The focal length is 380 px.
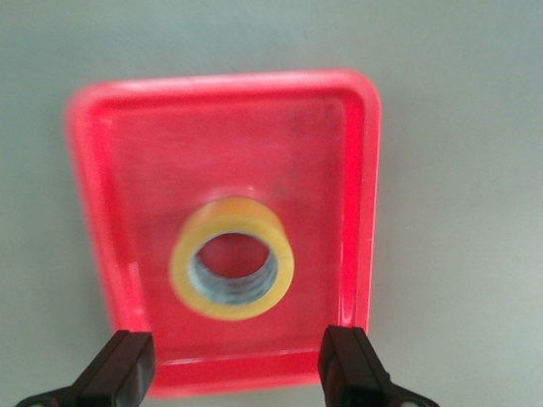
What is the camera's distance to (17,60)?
0.319 m

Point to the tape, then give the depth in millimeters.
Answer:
(233,259), 400 millimeters

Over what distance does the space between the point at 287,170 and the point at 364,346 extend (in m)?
0.244

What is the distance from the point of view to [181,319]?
16.36 inches

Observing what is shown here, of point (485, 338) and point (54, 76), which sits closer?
point (54, 76)

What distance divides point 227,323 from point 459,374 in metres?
0.308

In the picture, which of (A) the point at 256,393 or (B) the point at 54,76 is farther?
(A) the point at 256,393

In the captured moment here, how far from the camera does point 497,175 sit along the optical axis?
1.298ft

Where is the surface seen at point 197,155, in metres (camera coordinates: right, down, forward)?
(-0.070, -0.045, 0.359)

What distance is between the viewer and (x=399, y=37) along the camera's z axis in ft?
1.124

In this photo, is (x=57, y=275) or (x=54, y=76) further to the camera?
(x=57, y=275)

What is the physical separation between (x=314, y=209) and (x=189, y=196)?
12.5 centimetres

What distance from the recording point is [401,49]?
1.136 feet

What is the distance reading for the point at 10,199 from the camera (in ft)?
1.169

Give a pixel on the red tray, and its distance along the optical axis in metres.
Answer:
[366,175], 0.354 metres

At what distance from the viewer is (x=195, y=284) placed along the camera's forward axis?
1.160 feet

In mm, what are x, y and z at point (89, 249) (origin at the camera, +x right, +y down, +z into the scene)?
(-186, 47, 381)

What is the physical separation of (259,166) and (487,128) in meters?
0.227

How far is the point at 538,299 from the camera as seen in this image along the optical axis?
454 millimetres
